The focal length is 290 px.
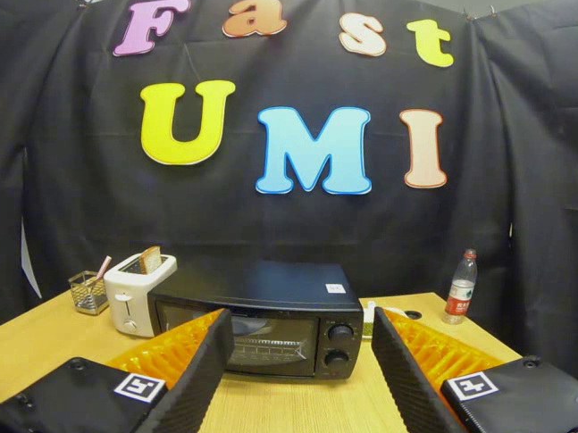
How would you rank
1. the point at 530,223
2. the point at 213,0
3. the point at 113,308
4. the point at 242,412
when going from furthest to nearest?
1. the point at 213,0
2. the point at 530,223
3. the point at 113,308
4. the point at 242,412

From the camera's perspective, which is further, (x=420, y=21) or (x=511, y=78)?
(x=420, y=21)

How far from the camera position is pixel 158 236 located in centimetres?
86.5

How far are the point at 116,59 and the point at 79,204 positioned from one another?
0.62 meters

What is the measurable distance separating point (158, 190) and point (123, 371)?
87.3 centimetres

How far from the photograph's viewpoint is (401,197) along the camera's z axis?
89.6cm

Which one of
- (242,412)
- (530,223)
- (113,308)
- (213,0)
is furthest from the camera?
(213,0)

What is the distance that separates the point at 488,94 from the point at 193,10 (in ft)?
3.98

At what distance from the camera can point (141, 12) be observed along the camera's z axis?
0.79 meters

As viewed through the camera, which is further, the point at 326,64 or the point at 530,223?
the point at 326,64

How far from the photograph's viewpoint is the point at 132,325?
507 millimetres

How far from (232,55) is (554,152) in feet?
3.71

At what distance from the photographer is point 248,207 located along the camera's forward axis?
0.88 meters

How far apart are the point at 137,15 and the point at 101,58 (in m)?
0.26

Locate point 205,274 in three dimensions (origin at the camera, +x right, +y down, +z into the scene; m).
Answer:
(-0.157, 0.126, 0.526)

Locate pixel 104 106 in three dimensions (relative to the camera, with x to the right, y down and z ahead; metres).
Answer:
(-0.663, -0.429, 0.813)

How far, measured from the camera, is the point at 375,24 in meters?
0.86

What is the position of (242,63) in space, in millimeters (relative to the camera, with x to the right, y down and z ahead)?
(-165, -581, 847)

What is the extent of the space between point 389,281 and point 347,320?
57.2 cm

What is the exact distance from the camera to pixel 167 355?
0.322 ft

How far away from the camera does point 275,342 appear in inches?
16.26

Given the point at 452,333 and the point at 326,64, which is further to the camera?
the point at 326,64

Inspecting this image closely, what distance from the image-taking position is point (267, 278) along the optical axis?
1.707 ft
